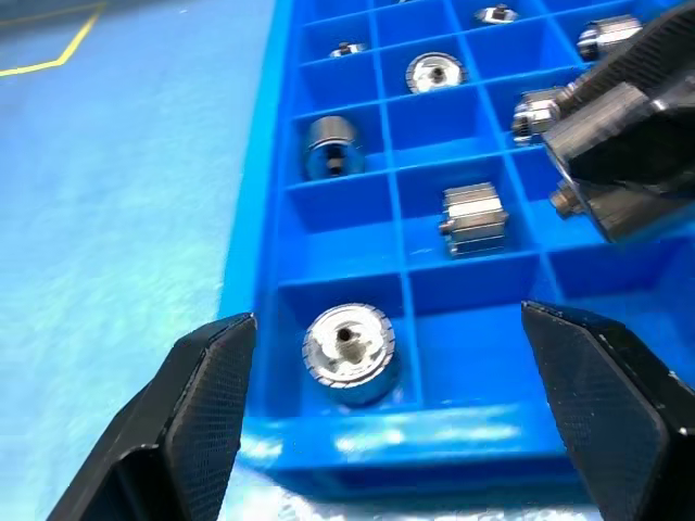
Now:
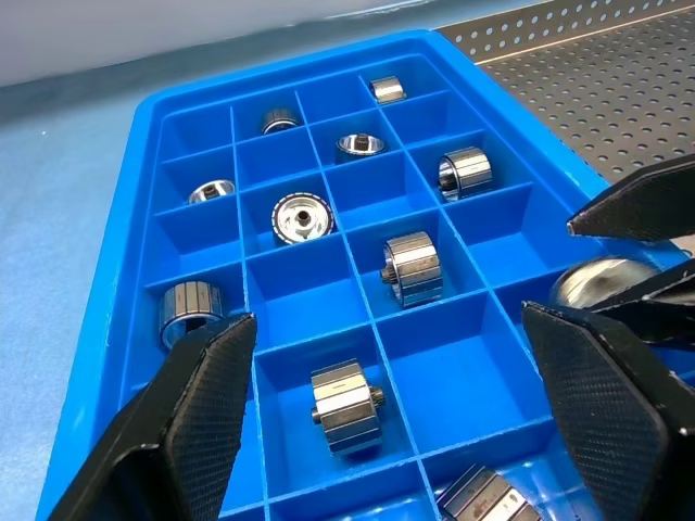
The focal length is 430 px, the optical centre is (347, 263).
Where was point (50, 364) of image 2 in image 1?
[184, 201]
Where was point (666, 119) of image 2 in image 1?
out of view
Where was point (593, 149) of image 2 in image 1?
out of view
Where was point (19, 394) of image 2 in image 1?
[161, 220]
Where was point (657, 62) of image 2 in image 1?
out of view
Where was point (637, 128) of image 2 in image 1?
out of view
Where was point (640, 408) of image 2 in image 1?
on the gripper
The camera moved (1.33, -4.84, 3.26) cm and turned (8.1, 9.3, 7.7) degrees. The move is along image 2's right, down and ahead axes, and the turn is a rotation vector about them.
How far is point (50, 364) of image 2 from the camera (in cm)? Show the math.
Match in image 1: (184, 201)
Lens distortion: small
With the camera's turn undone = (184, 201) rotated by (-8.1, -9.3, -7.7) degrees = (96, 289)
Parallax in y = 289 - 364 = -75 px
Pixels from centre = 289 - 263 = 26 px
Depth = (focal length · move down - pixels from centre · move ahead) / parallax = (430 · (-4.84) - 26 · 3.26) / (-75) = (-2081.2 - 84.76) / (-75) = -2165.96 / (-75) = 28.9 cm
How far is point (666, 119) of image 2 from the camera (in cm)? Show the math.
Match in image 1: out of view, so can't triangulate
Depth by eye ≈ 35.8 cm
